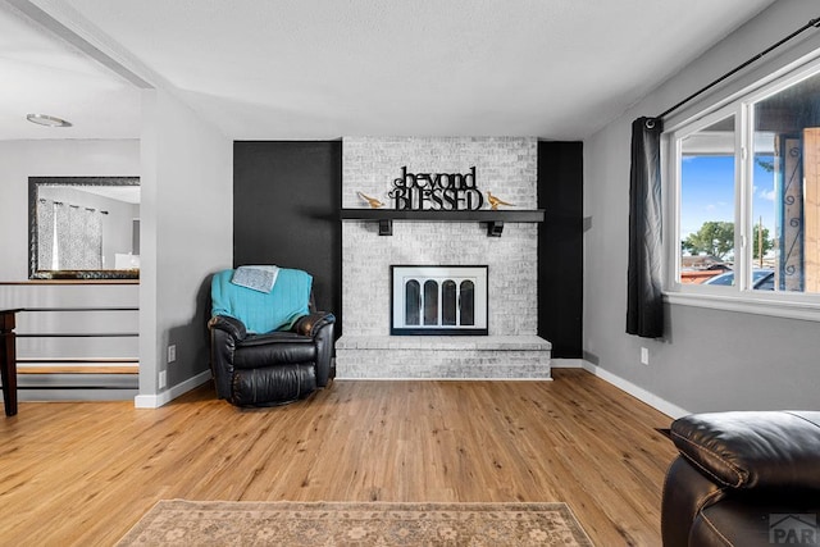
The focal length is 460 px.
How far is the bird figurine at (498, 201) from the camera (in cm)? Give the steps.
Endpoints: (487, 192), (514, 206)
Physical span ≈ 31.8 cm
Apparent span = sqrt((514 - 487)^2 + (206 - 192)^2) = 30 px
Distance from the camera = focal length * physical span / apparent span = 460 * 31.8 / 30 = 487.6 cm
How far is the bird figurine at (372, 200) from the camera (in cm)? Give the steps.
Endpoints: (357, 193), (384, 205)
Physical span ≈ 31.7 cm
Apparent span = sqrt((384 - 357)^2 + (205 - 193)^2) = 30 px
Distance from the camera = focal length * physical span / apparent span = 460 * 31.7 / 30 = 486.1 cm
